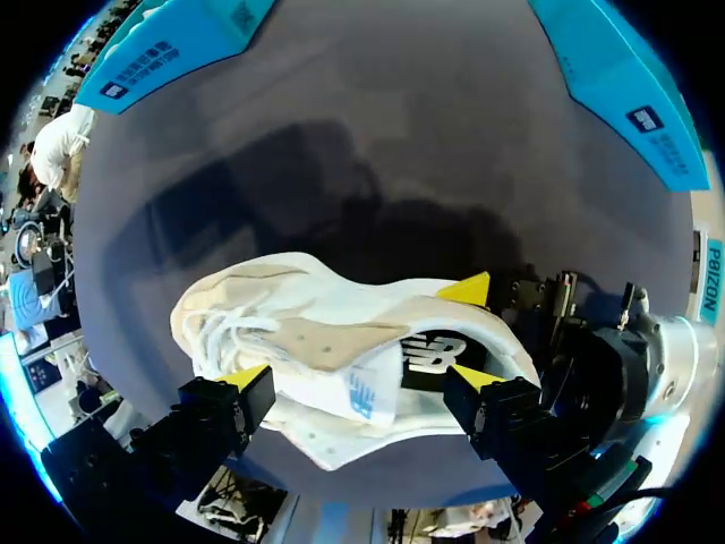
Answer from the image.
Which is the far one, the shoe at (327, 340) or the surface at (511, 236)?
surface at (511, 236)
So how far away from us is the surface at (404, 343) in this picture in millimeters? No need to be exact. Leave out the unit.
165
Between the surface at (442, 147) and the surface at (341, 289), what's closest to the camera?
surface at (341, 289)
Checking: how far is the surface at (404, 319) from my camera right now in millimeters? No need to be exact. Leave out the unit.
114
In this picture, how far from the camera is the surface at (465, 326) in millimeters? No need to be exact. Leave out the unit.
114
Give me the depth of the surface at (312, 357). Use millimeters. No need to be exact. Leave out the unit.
100
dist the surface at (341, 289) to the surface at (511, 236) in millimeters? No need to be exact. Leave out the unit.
156
